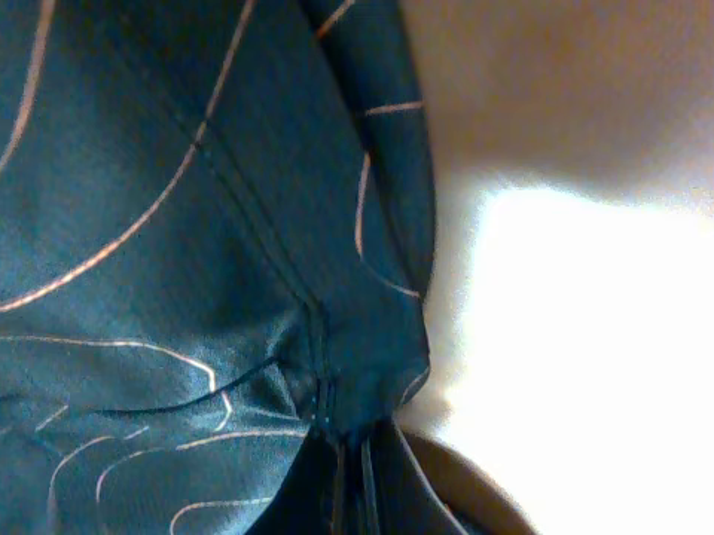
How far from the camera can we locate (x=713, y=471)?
0.096m

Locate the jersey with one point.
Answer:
(103, 223)

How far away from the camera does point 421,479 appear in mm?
66

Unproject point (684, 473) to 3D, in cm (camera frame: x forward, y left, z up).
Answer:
(9.8, -6.7, -4.2)

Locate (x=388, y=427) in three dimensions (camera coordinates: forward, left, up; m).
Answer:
(0.084, -0.006, -0.028)

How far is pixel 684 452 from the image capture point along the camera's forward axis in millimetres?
95

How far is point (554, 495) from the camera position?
111 millimetres

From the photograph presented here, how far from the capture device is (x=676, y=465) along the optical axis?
9.8cm

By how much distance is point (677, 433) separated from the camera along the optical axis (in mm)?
93

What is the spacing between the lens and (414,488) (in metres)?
0.063

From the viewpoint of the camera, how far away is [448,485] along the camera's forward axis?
0.382 feet
